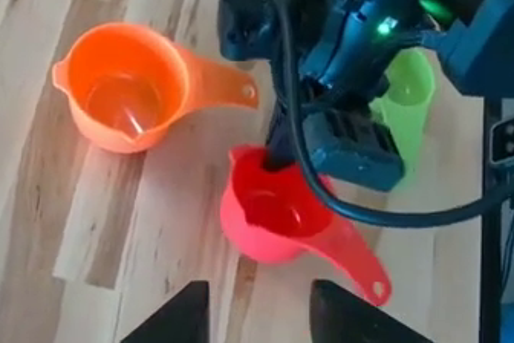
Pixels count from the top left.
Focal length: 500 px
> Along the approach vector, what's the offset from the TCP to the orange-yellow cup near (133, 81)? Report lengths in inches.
12.3 in
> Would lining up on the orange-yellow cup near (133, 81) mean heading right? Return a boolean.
false
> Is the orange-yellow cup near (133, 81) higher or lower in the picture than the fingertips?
higher
